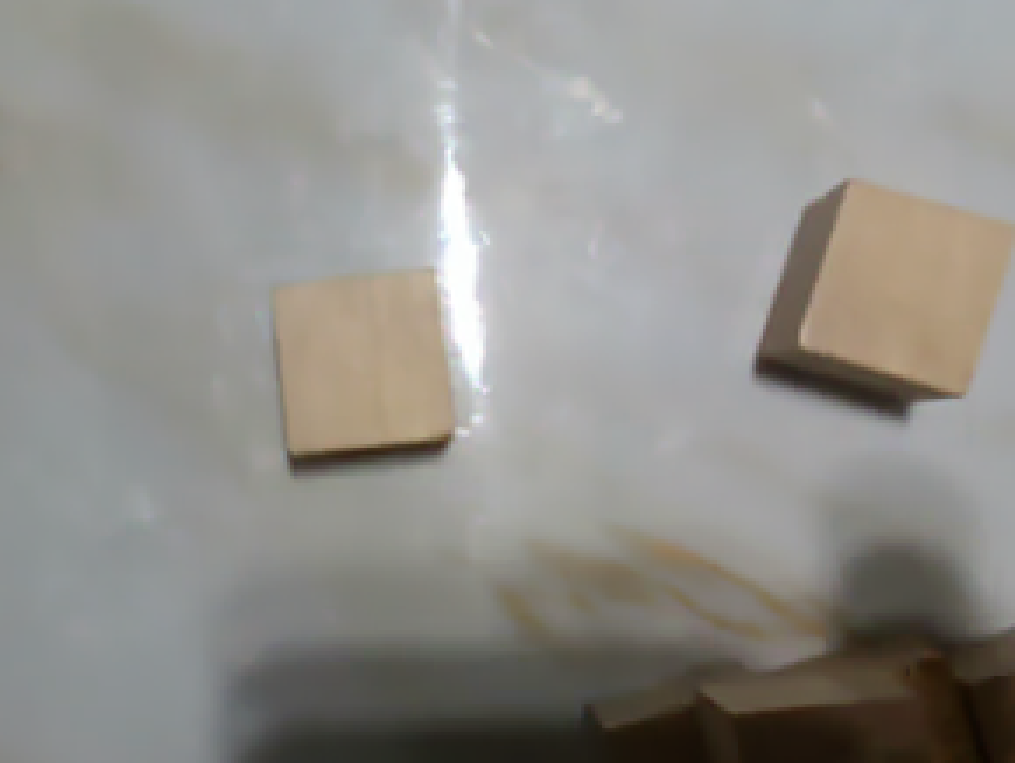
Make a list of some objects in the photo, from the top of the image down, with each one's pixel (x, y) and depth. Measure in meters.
wooden cube: [894, 295], 0.269 m
wooden cube: [362, 362], 0.273 m

